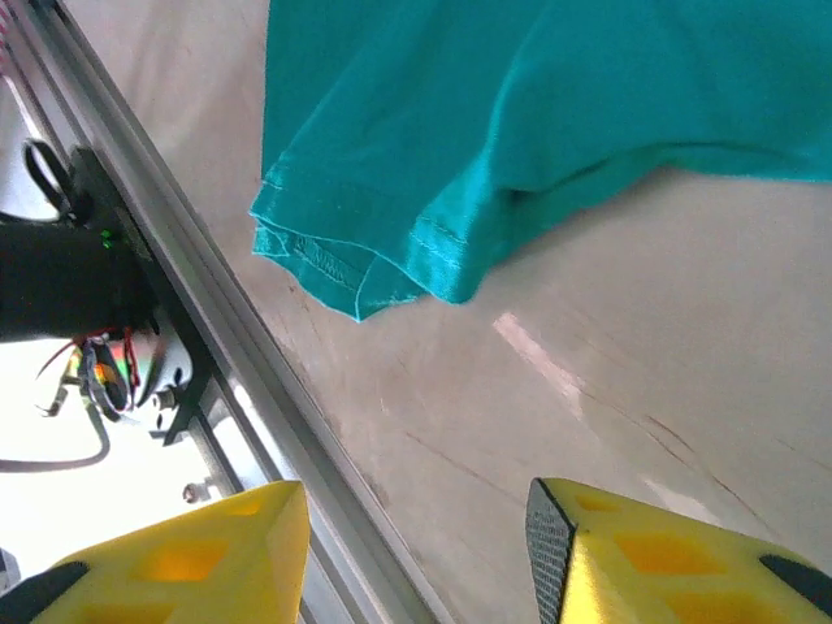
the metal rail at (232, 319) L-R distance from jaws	Left: 8.4 cm
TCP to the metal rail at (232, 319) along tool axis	14.0 cm
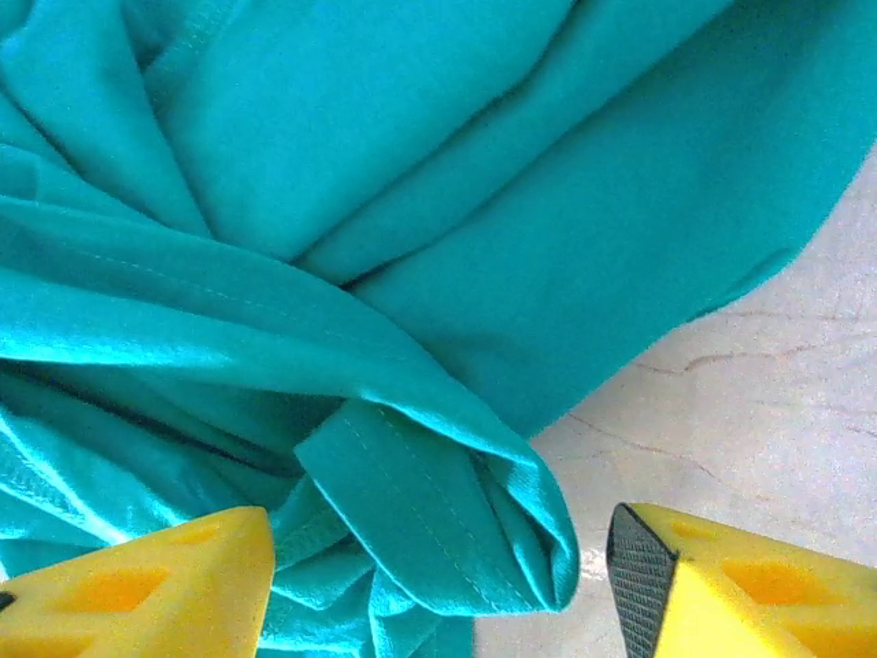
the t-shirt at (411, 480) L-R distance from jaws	Left: 0.5 cm
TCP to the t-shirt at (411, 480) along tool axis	1.1 cm
